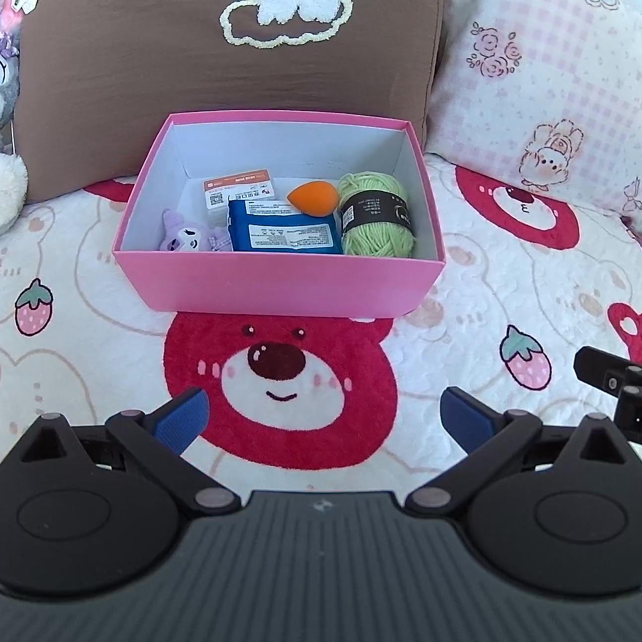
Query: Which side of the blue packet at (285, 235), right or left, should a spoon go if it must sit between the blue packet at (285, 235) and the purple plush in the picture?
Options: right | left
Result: left
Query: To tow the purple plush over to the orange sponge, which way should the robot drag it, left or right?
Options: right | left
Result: right
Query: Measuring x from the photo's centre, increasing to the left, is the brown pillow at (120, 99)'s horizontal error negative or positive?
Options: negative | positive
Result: positive
